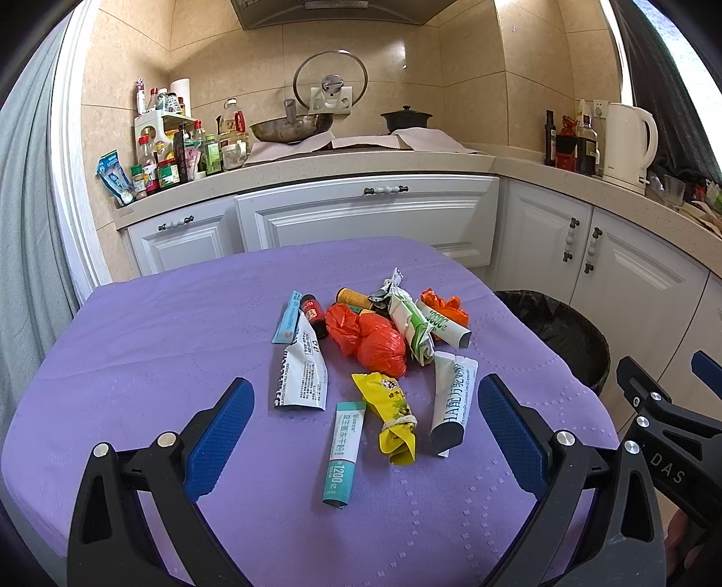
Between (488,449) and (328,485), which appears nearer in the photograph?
(328,485)

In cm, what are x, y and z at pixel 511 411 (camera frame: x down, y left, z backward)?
(3.8, -5.2, -8.3)

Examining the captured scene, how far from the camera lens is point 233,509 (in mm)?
131

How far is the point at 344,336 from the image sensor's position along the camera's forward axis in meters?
0.241

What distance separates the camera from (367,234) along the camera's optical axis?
0.738m

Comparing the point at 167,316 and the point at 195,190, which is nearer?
the point at 167,316

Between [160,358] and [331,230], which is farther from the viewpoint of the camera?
[331,230]

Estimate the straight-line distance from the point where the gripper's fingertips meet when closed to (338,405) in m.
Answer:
0.094

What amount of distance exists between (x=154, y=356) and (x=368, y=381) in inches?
10.45

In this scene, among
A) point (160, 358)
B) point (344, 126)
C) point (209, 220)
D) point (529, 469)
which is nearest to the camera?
point (529, 469)

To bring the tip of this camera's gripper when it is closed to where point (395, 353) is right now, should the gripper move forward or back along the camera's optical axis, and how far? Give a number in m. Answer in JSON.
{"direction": "forward", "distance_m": 0.087}

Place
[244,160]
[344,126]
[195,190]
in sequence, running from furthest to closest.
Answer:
[344,126] > [244,160] > [195,190]

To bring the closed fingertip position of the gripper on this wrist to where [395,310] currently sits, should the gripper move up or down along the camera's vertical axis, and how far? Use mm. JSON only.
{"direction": "up", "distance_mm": 28}

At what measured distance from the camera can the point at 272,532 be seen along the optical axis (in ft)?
0.398

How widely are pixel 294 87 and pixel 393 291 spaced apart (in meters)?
1.085

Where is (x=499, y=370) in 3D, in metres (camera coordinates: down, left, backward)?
(0.062, -0.126, -0.231)

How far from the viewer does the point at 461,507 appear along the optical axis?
131 mm

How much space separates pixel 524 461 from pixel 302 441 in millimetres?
160

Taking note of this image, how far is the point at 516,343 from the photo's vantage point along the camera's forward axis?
25.3 centimetres

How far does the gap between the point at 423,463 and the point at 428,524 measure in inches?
1.82

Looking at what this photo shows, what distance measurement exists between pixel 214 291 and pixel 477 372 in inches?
15.10

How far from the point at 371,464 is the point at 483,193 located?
2.672 feet

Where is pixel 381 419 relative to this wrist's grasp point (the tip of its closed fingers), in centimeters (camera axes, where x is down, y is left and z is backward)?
(4.9, -1.3, -5.9)

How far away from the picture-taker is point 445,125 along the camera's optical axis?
1.125 meters

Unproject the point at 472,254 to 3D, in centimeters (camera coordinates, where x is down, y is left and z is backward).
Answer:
(-16.2, -35.7, -85.4)

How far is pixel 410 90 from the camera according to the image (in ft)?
3.330

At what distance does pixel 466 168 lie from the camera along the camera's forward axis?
28.55 inches
